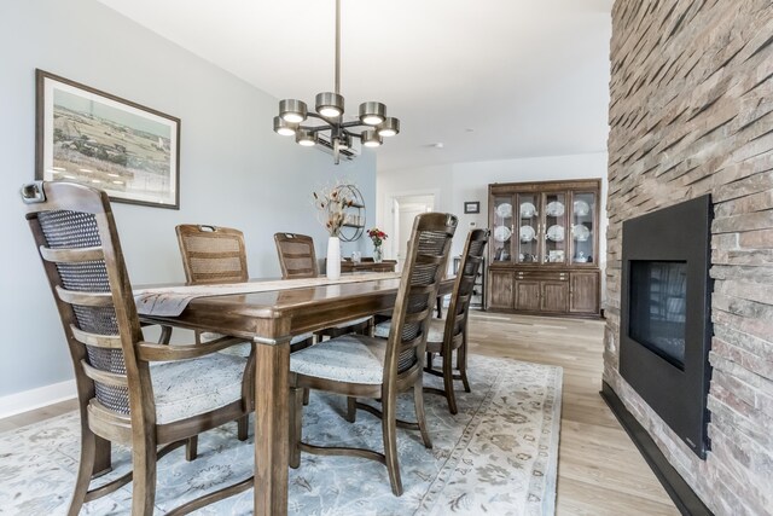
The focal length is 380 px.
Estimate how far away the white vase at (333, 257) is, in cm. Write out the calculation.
Edges: (334, 236), (333, 279)
Real size ≈ 25.9 cm
Apparent size = √((334 − 333)² + (279 − 236)²) = 43 px
Depth = focal length × real size ÷ apparent size = 380 × 25.9 ÷ 43 = 228.9 cm
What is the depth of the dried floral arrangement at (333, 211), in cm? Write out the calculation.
Edges: (320, 192), (339, 238)
Real size ≈ 29.9 cm
Apparent size = √((339 − 320)² + (238 − 192)²) = 50 px
Depth = focal length × real size ÷ apparent size = 380 × 29.9 ÷ 50 = 227.2 cm
